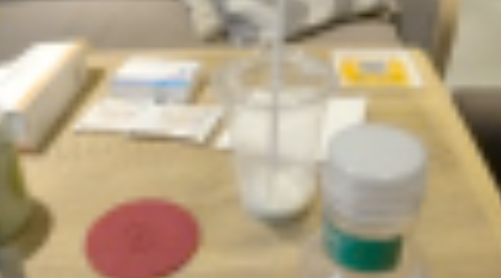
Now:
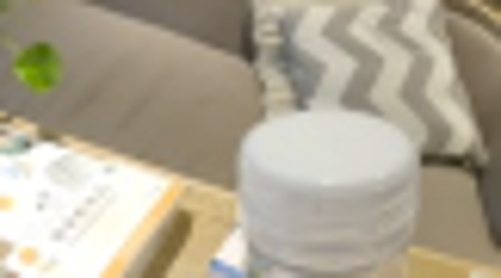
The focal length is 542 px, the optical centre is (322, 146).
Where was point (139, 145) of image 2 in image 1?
hidden
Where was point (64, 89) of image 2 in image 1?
hidden
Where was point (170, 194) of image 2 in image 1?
[78, 51]
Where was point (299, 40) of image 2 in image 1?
out of view
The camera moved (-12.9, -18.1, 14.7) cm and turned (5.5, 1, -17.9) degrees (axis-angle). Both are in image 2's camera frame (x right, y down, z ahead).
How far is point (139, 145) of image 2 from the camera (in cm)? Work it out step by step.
Match in image 1: hidden, so can't triangulate
Estimated depth: about 94.1 cm
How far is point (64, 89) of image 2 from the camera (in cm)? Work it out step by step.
Match in image 1: hidden, so can't triangulate
Estimated depth: about 99.9 cm
